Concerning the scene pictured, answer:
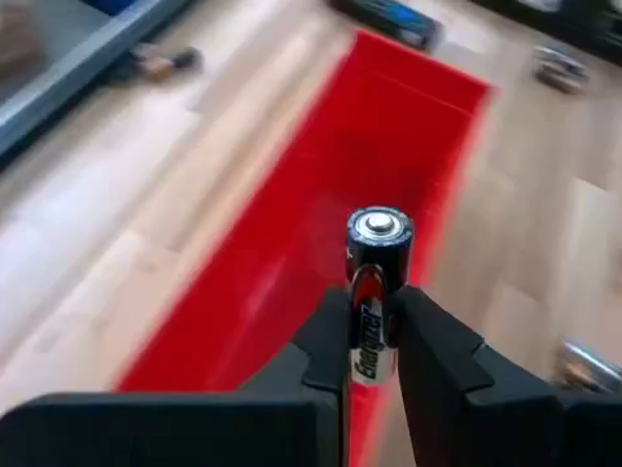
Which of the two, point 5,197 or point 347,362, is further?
point 5,197

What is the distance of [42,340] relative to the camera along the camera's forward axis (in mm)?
265

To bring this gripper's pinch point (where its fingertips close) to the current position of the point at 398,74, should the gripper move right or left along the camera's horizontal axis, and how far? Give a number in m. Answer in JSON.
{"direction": "right", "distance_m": 0.046}

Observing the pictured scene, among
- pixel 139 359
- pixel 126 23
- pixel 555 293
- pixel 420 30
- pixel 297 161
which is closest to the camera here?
pixel 139 359

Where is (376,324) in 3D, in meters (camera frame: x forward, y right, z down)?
(0.096, 0.015, 0.021)

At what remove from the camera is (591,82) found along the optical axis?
446mm

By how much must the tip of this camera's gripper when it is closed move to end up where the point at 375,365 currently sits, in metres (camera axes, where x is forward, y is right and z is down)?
(-0.006, -0.002, 0.012)

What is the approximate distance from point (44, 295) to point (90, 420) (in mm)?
287

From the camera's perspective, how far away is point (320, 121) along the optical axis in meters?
0.277

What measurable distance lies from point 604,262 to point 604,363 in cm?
9.1

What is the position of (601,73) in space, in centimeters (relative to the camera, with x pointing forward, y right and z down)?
(45.6, 33.3, -18.4)

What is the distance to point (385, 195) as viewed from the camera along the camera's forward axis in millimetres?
337

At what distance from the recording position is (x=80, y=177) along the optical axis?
323 millimetres

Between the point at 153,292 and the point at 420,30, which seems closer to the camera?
the point at 153,292

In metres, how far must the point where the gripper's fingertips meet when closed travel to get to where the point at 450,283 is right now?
0.223

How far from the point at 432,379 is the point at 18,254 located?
30.6cm

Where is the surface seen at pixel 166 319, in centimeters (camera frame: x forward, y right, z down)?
(17.5, -5.9, 3.5)

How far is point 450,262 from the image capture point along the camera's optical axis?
32.1 cm

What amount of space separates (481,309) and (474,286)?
0.019 meters

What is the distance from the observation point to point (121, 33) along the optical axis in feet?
1.248

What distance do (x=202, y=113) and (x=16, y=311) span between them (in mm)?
199

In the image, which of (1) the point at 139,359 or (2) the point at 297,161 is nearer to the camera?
(1) the point at 139,359

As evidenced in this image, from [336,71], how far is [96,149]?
197 mm

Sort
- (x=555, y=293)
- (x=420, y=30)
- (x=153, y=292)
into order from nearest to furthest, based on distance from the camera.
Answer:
(x=153, y=292), (x=555, y=293), (x=420, y=30)

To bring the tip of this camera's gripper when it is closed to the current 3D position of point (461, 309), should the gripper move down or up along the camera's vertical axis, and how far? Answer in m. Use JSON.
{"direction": "down", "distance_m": 0.036}

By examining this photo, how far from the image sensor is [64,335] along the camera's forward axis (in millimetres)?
268

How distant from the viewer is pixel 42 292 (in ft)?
0.916
